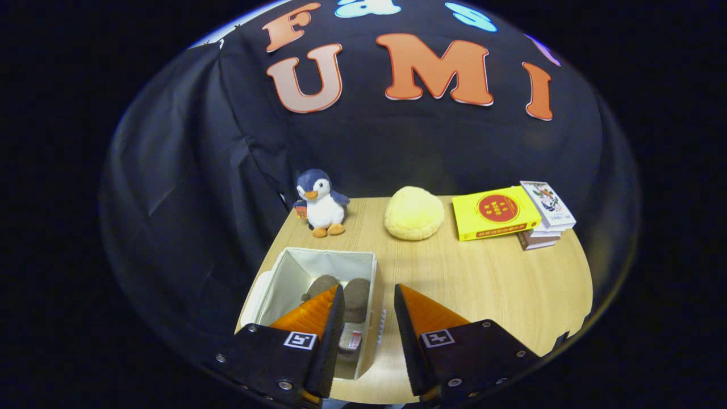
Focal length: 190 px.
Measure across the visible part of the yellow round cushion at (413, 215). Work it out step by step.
Actual span ≈ 15.9 cm
Endpoints: (388, 202), (439, 228)
Apparent span = √((439 - 388)² + (228 - 202)²) = 57 px
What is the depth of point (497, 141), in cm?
50.7
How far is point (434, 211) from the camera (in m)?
0.465
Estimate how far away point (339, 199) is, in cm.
53.8
